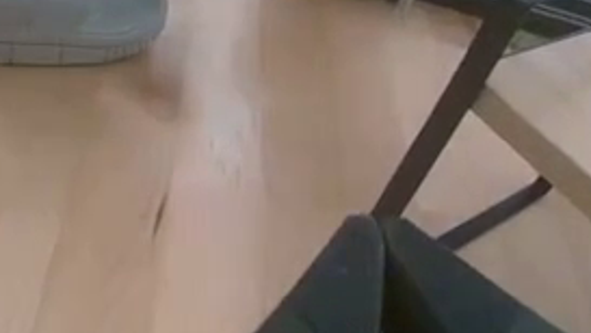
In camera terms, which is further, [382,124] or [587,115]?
[382,124]

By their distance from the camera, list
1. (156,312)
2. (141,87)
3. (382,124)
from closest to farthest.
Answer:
(156,312) → (141,87) → (382,124)

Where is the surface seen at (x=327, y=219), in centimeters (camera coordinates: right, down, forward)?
(1.7, 2.8, 37.3)

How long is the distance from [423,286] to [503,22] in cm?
15.7

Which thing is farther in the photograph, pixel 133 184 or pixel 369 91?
pixel 369 91

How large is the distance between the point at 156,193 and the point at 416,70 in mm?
237

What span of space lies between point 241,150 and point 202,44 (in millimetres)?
94

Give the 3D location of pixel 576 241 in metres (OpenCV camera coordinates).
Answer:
(0.172, 0.045, 0.427)

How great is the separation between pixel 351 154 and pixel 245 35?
116 mm

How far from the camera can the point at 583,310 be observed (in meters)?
0.39

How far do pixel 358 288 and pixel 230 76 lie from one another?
35.9 cm

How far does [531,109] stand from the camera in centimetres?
22.9

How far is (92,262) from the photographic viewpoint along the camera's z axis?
30.8cm

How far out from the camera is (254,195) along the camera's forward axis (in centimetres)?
36.8

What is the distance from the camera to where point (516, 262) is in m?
0.40

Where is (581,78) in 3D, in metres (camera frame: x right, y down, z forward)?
(0.105, -0.032, 0.255)

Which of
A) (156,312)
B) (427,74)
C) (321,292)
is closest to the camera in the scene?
(321,292)

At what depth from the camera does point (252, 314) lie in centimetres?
31.5

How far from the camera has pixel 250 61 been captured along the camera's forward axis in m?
0.45

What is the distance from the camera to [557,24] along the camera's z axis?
2.032ft

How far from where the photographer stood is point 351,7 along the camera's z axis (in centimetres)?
54.1

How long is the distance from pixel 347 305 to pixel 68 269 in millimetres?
247
